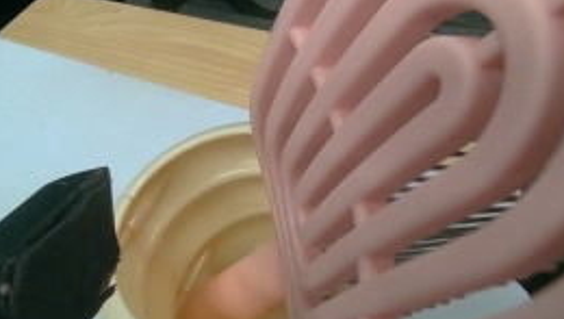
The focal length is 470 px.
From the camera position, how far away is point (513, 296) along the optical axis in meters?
0.22

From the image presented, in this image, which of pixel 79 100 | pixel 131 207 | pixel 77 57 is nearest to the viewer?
pixel 131 207

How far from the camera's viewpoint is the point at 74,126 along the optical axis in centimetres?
33.9

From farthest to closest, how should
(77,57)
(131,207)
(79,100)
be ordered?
(77,57) > (79,100) > (131,207)

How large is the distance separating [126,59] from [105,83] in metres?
0.05

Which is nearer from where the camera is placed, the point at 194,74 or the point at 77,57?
the point at 194,74

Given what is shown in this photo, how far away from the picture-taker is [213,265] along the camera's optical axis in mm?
184

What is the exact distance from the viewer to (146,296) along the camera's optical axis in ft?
0.54

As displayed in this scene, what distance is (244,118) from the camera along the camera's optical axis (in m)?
0.31

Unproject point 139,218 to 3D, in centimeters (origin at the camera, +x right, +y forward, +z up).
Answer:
(-5.0, 16.5, -2.1)

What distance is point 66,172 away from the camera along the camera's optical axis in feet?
1.02

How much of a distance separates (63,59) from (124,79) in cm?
7.3

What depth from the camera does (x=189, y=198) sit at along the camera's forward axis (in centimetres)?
17.7

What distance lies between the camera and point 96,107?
13.70 inches

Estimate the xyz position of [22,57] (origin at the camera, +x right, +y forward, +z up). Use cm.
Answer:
(-22.7, 40.5, 8.9)

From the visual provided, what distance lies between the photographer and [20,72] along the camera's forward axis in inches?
15.44

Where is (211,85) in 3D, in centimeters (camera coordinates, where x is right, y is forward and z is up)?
(-5.5, 36.8, 5.7)

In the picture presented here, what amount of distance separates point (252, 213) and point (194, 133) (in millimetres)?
146

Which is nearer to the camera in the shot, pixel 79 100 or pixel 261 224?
pixel 261 224

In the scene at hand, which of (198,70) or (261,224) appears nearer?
(261,224)

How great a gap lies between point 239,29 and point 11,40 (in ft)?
0.79

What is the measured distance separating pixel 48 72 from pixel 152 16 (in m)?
0.11

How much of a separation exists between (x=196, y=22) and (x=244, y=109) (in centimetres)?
14.6
